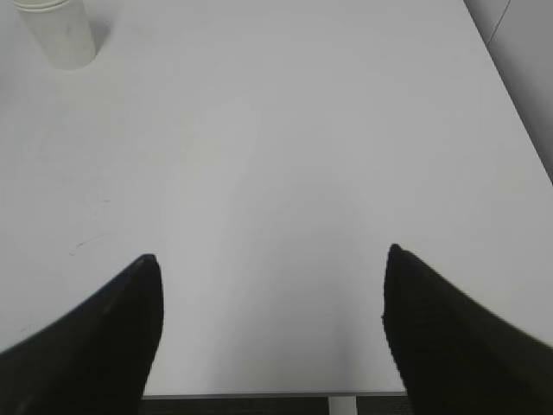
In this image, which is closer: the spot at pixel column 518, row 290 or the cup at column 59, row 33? spot at pixel column 518, row 290
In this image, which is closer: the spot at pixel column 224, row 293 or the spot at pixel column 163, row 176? spot at pixel column 224, row 293
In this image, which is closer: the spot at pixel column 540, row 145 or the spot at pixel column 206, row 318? spot at pixel column 206, row 318
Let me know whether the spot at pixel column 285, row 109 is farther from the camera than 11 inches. Yes.
